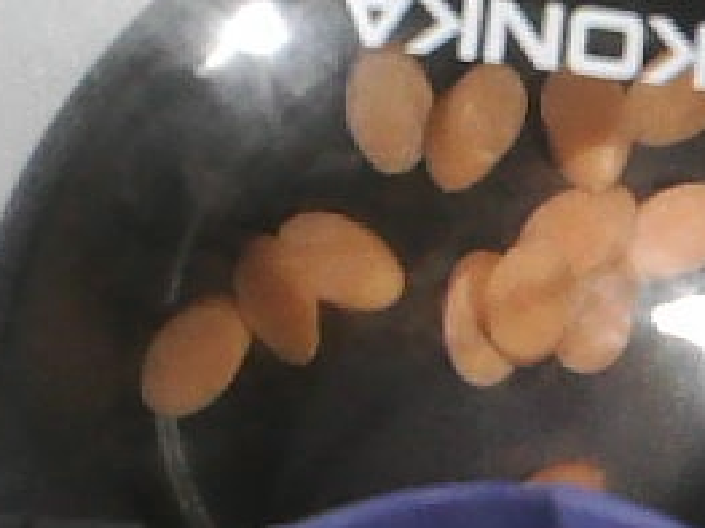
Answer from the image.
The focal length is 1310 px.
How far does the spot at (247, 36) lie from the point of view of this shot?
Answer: 25.3 cm
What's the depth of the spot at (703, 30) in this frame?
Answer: 24.5 cm
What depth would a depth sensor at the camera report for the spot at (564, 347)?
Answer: 25.5 cm
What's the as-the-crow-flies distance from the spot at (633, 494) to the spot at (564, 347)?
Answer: 3.3 cm
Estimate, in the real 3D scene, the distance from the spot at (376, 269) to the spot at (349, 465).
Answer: 3.9 cm
